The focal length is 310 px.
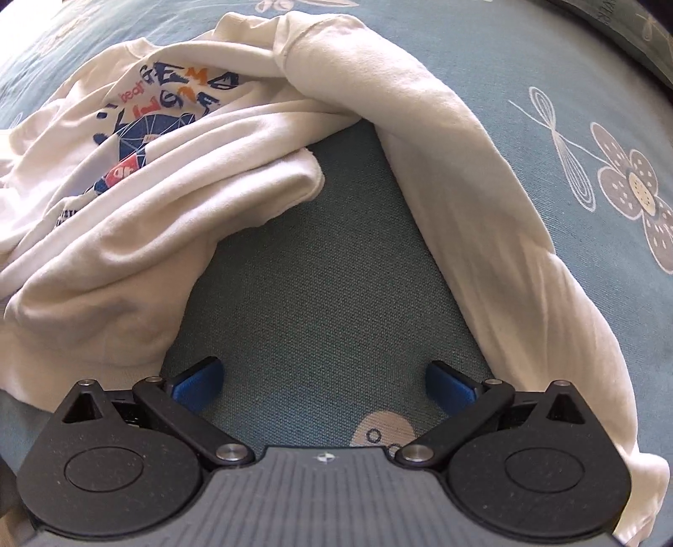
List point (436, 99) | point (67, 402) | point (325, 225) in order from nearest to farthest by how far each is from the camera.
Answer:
1. point (67, 402)
2. point (436, 99)
3. point (325, 225)

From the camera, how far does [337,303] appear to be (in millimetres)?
164

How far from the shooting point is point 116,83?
0.625 ft

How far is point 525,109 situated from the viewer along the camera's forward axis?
0.20 metres

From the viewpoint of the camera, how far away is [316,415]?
15.0cm

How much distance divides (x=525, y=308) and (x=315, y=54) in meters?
0.18

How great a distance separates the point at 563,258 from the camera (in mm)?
168

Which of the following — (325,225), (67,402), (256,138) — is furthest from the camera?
(325,225)

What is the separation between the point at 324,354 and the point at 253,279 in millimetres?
54

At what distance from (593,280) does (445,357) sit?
0.444ft

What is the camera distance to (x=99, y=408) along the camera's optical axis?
63 millimetres

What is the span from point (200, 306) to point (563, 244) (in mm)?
237

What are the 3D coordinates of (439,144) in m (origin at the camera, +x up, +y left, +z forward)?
(0.068, -0.054, 0.131)

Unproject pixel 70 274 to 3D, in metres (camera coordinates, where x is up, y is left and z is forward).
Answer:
(0.007, 0.122, 0.113)

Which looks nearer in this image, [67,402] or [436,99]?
[67,402]

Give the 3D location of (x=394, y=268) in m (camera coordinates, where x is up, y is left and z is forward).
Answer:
(0.011, -0.037, 0.167)

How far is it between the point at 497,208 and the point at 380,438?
0.422ft

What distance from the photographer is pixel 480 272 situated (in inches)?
5.80

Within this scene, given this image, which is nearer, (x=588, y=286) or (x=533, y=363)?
(x=533, y=363)

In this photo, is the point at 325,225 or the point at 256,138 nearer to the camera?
the point at 256,138

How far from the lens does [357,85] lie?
0.445 feet

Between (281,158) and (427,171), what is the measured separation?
7.6 cm

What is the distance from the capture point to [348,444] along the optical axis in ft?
0.48
